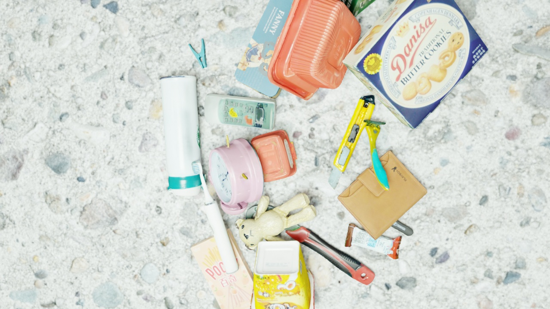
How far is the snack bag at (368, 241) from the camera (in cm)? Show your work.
Edge pixels: (346, 234), (399, 248)
Real size across the view ~ 10.1 cm
Apparent size = sqrt((399 - 346)**2 + (248 - 234)**2) = 55 px
Focal length ~ 390 px
Distance = focal length * real size / apparent size = 390 * 10.1 / 55 = 71.6 cm
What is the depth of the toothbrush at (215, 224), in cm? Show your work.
Edge pixels: (194, 161), (233, 273)
Real size across the view ~ 22.1 cm
Apparent size = sqrt((233 - 194)**2 + (273 - 161)**2) = 119 px
Distance = focal length * real size / apparent size = 390 * 22.1 / 119 = 72.4 cm
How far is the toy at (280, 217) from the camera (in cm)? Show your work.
Edge pixels: (241, 239), (306, 194)
Real size across the view ~ 14.5 cm
Apparent size = sqrt((306 - 241)**2 + (239 - 194)**2) = 79 px
Distance = focal length * real size / apparent size = 390 * 14.5 / 79 = 71.6 cm
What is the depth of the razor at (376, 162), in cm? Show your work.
Edge pixels: (374, 120), (386, 190)
Real size across the view ~ 12.5 cm
Apparent size = sqrt((386 - 374)**2 + (190 - 120)**2) = 71 px
Distance = focal length * real size / apparent size = 390 * 12.5 / 71 = 68.7 cm
